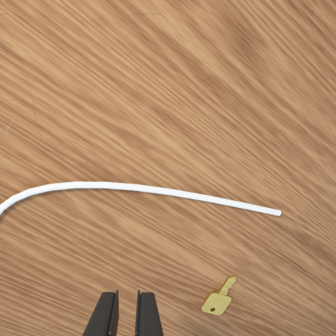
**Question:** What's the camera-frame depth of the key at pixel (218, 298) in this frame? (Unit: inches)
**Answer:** Around 11.1 inches.

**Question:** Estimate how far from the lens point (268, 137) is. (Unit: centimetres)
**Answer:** It's 23.5 centimetres away.

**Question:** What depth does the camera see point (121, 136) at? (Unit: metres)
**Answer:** Estimated at 0.214 metres.

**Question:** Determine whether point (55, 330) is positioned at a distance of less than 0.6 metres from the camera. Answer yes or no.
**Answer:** yes

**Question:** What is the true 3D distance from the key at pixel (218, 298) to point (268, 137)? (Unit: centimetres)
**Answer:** 13.5 centimetres

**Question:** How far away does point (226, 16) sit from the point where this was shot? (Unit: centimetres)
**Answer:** Its depth is about 19.7 centimetres.

